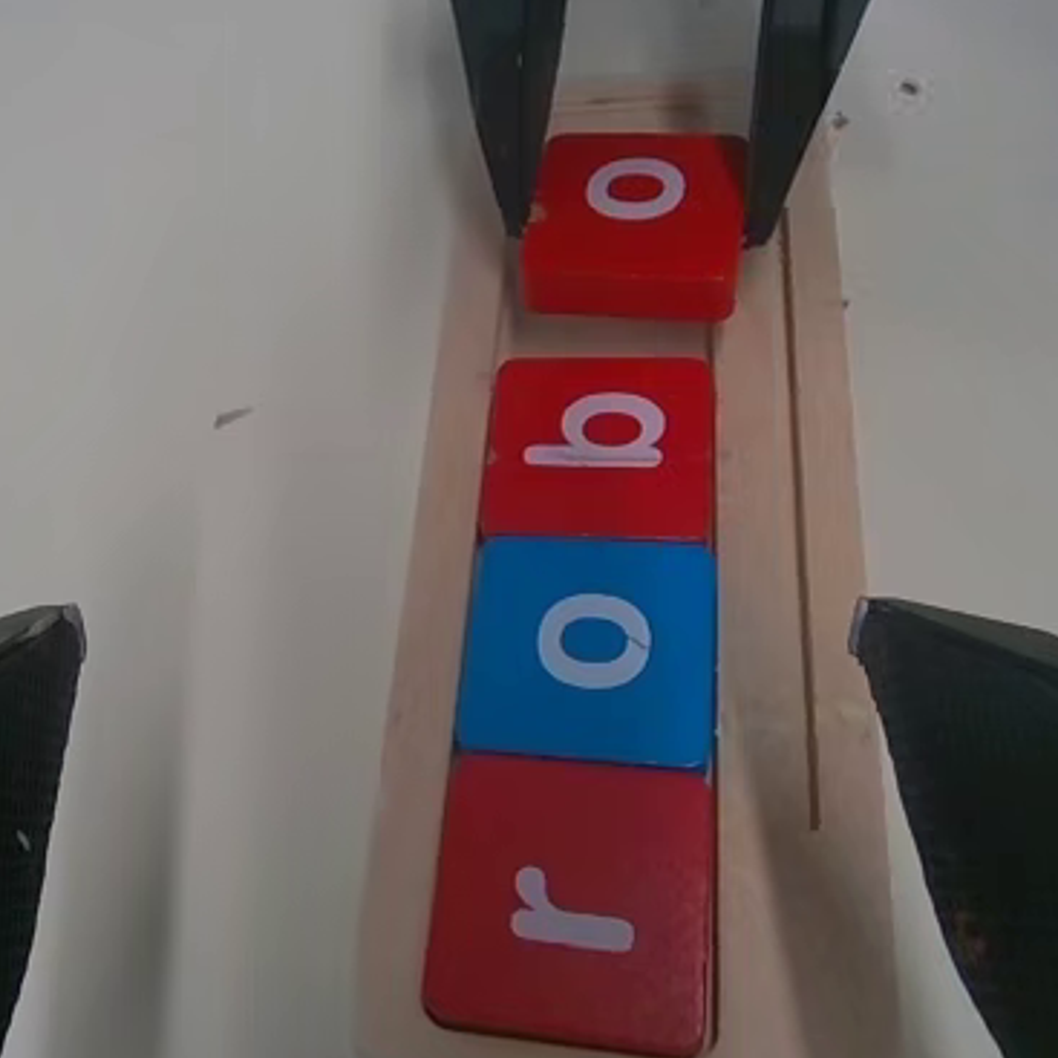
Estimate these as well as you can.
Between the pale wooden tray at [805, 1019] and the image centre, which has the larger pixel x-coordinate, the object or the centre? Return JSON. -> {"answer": "the object"}
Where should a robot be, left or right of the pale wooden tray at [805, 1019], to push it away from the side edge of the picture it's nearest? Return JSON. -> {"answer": "right"}
